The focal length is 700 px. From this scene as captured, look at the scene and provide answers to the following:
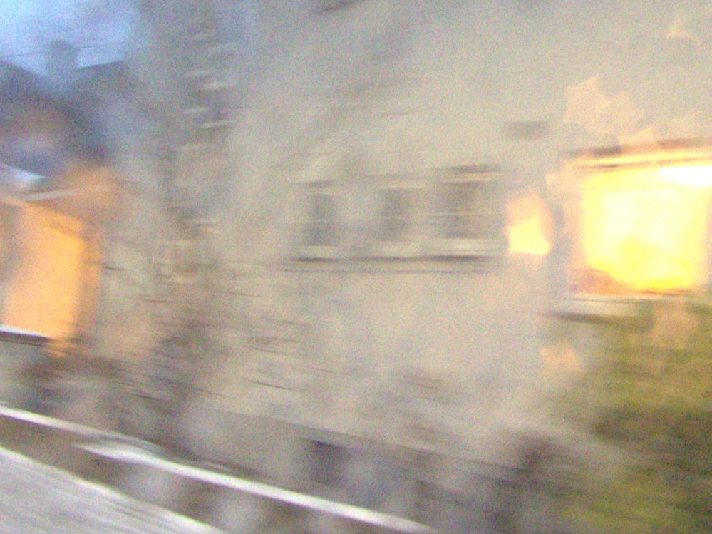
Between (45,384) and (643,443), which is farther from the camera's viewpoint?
(45,384)

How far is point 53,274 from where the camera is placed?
1384 cm

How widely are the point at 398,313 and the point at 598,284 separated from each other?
2.09 metres

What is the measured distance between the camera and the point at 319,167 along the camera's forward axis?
8.00 metres

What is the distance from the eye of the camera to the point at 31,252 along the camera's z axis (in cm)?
1361

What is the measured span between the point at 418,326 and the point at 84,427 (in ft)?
10.3

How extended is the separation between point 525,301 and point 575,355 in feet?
2.20

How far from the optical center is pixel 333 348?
7.42m

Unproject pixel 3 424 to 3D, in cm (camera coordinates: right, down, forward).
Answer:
(-311, 138, 679)

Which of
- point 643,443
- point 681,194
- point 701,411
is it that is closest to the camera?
point 701,411

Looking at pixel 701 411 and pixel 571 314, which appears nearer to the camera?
pixel 701 411

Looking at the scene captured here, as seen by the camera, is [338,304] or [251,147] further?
[251,147]

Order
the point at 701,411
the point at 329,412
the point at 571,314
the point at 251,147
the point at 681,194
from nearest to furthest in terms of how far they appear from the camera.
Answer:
the point at 701,411
the point at 681,194
the point at 571,314
the point at 329,412
the point at 251,147

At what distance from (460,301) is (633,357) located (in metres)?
3.27

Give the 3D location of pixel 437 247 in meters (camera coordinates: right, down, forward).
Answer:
(0.78, -0.18, 6.64)

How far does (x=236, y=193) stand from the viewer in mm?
9087

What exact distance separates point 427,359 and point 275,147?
3.46 metres

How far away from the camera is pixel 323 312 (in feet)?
25.1

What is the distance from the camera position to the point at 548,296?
18.7 ft

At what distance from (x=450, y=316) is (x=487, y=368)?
24.8 inches

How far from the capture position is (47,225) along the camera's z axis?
13.8 meters

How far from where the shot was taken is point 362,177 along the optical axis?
7487mm

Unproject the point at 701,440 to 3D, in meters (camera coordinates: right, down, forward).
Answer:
(1.80, 0.86, 3.39)
